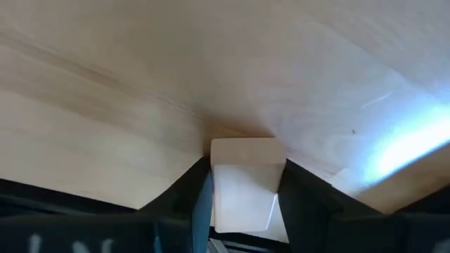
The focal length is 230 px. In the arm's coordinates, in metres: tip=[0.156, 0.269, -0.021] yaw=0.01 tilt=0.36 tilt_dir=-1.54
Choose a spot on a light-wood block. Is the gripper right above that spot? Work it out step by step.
Light-wood block: pixel (246, 178)
Going straight down, the gripper lands at: (246, 163)
Offset right in the image ~ -0.002 m
Offset up in the image ~ 0.010 m, ignoring height (the point only appears below the landing spot because of the viewpoint)
Image right, in the arm's axes = (cos(yaw), sin(yaw)) = (cos(0.01), sin(0.01)) = (1.000, 0.010)
Image up, in the arm's axes = (-sin(yaw), cos(yaw)) = (-0.010, 1.000)
Move = offset right * image right + offset up * image up = -0.002 * (1.000, 0.010) + 0.010 * (-0.010, 1.000) = (-0.002, 0.010) m
New position = tip + move = (0.156, 0.269) + (-0.002, 0.010) = (0.154, 0.279) m
Distance to move = sqrt((-0.002)**2 + 0.010**2) = 0.010 m
Lined up (within 0.02 m)? 0.010 < 0.02, so yes
